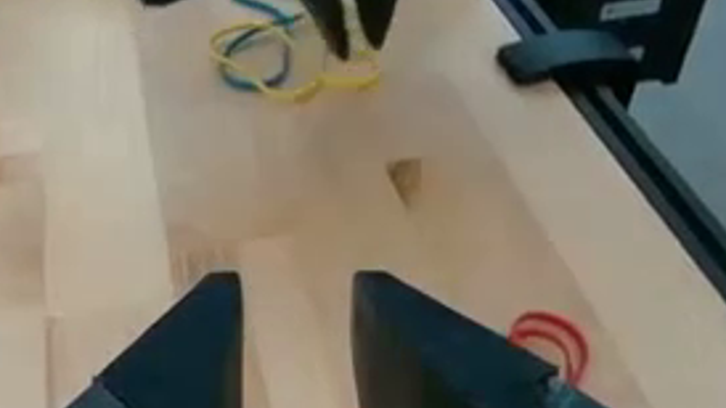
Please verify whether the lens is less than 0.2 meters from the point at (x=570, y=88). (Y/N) N
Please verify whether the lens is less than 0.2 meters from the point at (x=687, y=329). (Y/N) N
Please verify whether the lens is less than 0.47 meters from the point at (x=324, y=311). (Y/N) Y
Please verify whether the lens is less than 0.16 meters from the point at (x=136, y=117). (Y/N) N
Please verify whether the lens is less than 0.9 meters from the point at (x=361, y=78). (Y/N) Y
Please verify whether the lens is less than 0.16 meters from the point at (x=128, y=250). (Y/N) N
